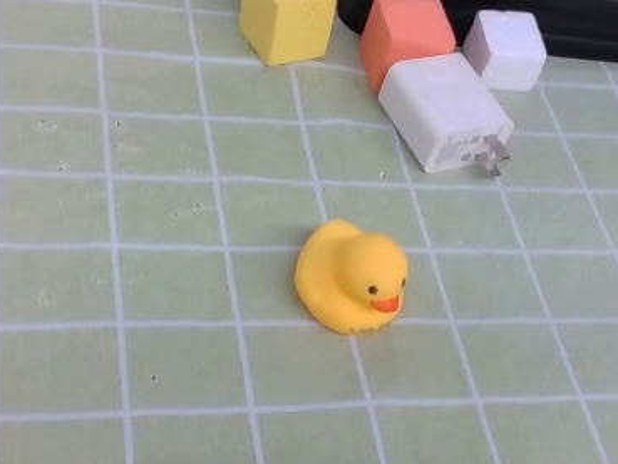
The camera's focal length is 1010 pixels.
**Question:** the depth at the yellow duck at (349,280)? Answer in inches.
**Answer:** 16 in.

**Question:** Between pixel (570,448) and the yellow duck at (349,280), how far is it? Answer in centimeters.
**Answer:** 11 cm.

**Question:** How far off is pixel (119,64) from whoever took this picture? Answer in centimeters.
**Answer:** 50 cm.

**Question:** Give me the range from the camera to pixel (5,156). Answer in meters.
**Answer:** 0.44 m.

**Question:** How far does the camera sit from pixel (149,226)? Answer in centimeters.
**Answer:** 44 cm.

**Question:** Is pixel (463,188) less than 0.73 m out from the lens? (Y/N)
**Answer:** Y.

